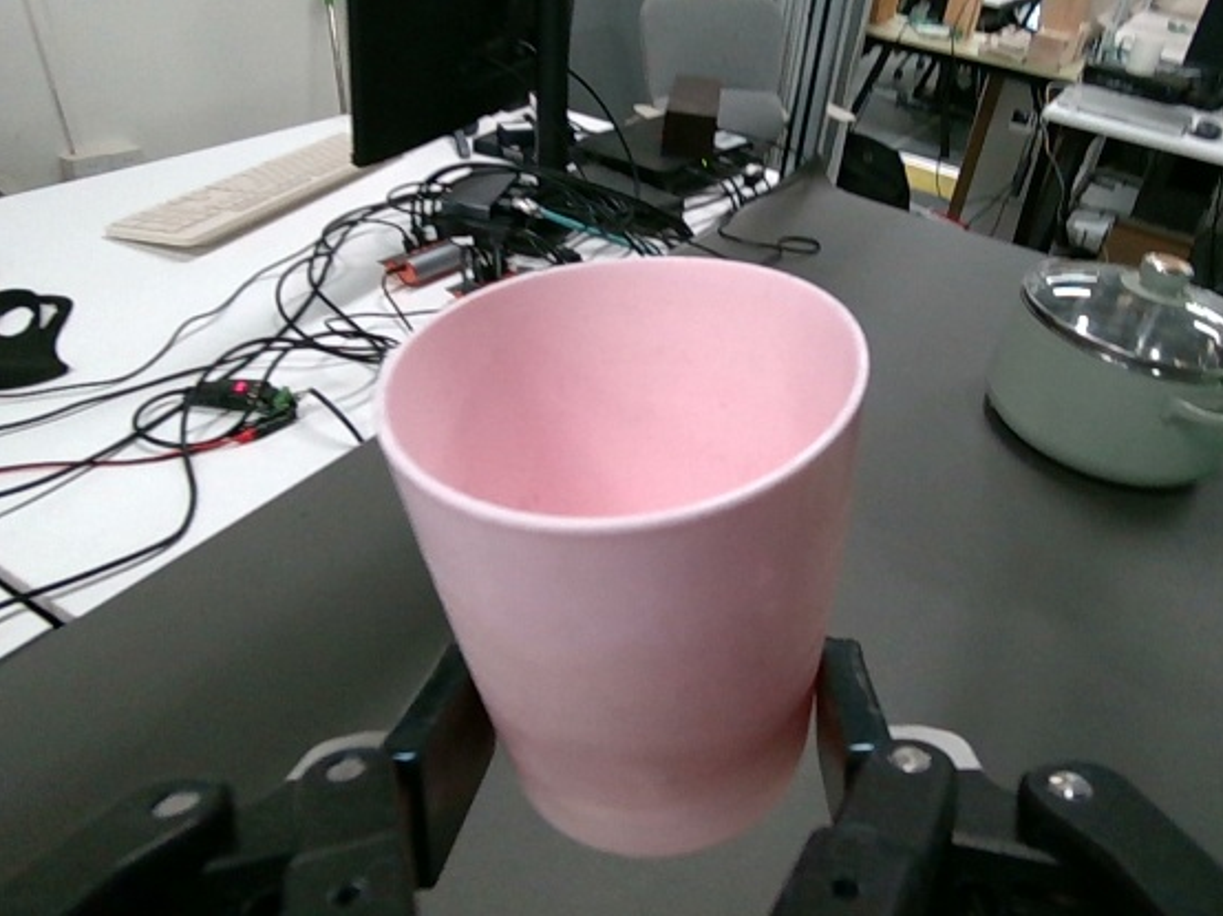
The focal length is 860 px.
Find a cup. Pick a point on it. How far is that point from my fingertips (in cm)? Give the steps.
Where the fingertips would meet: pixel (655, 719), depth ≈ 16.4 cm
Cup: pixel (621, 440), depth ≈ 16.6 cm
Forward = object depth - fingertip depth = 16.6 - 16.4 = 0.2 cm
Right of the fingertips ≈ -0.7 cm
Down from the fingertips ≈ -5.4 cm
Straight-line distance = sqrt(forward^2 + right^2 + down^2) = sqrt(0.2^2 + (-0.7)^2 + (-5.4)^2) = 5.4 cm
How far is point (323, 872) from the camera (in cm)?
8.7
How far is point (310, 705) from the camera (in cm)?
52.4
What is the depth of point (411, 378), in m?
0.13
